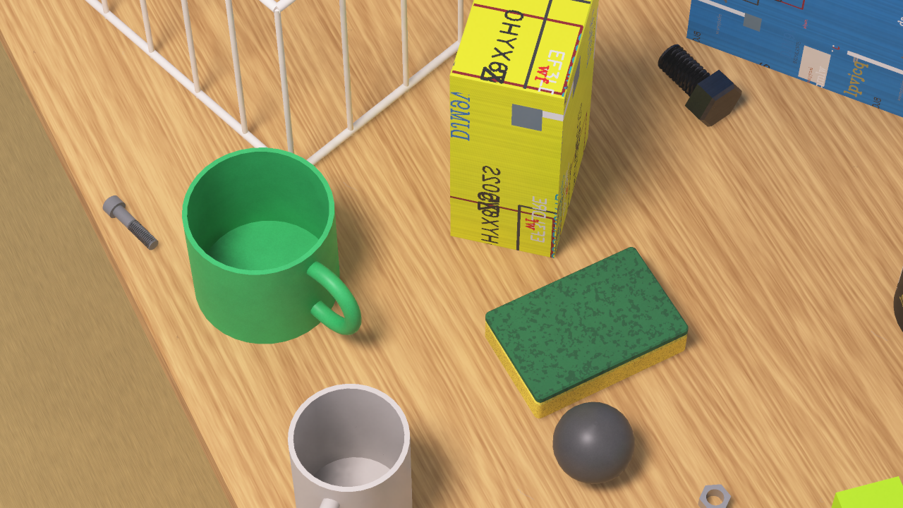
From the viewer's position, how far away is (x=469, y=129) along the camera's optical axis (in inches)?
55.01

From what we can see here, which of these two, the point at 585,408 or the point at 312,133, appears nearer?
the point at 585,408

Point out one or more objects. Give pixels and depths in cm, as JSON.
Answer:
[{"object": "sponge", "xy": [585, 331], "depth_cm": 143.2}, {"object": "ball", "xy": [593, 442], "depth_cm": 137.2}]

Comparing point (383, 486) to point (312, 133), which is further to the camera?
point (312, 133)

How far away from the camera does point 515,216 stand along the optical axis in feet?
4.80

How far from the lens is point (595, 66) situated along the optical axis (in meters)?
1.57

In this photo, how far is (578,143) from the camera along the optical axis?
1487 millimetres

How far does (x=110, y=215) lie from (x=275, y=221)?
0.335 ft

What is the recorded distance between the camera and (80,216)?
2378 mm

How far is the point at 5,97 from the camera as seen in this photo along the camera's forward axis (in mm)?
2455

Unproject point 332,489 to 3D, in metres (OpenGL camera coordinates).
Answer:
(-0.064, -0.127, -1.310)

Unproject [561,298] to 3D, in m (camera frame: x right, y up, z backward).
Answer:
(0.065, -0.026, -1.444)

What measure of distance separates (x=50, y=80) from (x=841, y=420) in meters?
0.55

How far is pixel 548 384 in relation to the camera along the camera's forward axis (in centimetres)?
141.3

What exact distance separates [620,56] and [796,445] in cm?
29.8

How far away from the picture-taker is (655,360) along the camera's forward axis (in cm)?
144.3

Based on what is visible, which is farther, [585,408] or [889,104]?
[889,104]

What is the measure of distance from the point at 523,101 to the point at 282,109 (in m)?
0.24
